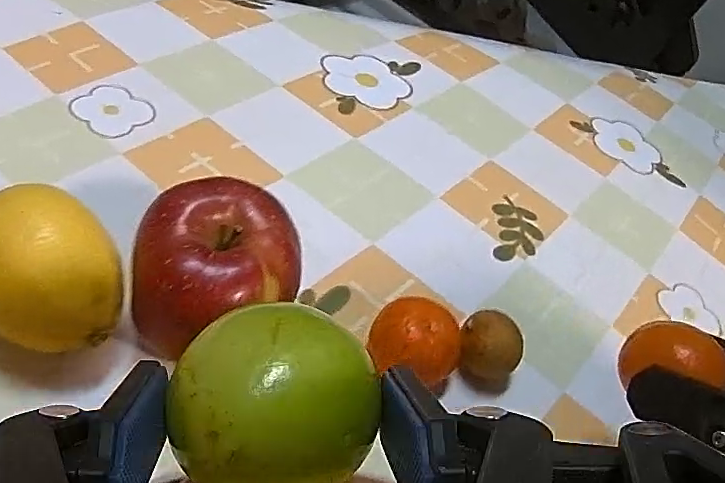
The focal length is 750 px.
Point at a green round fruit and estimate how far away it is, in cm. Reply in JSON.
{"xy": [271, 413], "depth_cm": 13.2}
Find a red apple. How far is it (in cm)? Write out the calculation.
Location: (215, 242)
Endpoints: (131, 294), (288, 215)
Size in the image = sqrt((288 - 131)^2 + (294 - 215)^2) = 176 px
Physical size: about 6.2 cm
Distance from the camera = focal length * physical size / size in the image = 750 * 6.2 / 176 = 26.4 cm
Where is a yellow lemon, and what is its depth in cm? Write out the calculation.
Location: (37, 265)
Endpoints: (13, 186), (67, 350)
Size in the image = sqrt((67 - 13)^2 + (350 - 186)^2) = 173 px
Physical size: about 6.0 cm
Distance from the camera = focal length * physical size / size in the image = 750 * 6.0 / 173 = 26.0 cm
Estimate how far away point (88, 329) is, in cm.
24.8
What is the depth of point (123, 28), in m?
0.434
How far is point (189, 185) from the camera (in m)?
0.265
